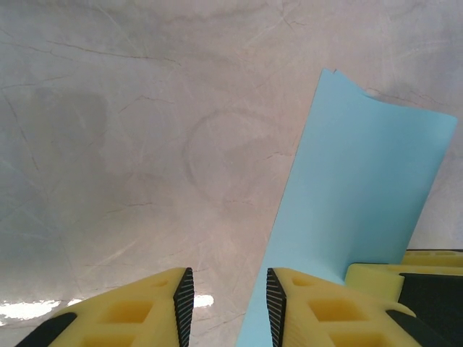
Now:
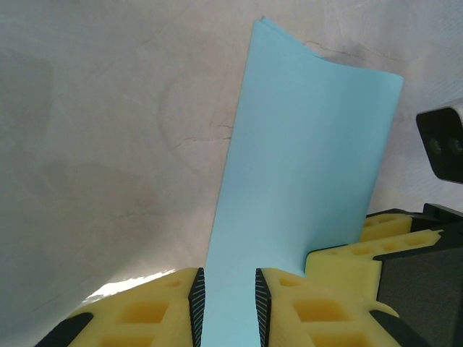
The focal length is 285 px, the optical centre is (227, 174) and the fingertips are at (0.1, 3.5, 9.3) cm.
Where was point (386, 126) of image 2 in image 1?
[436, 161]
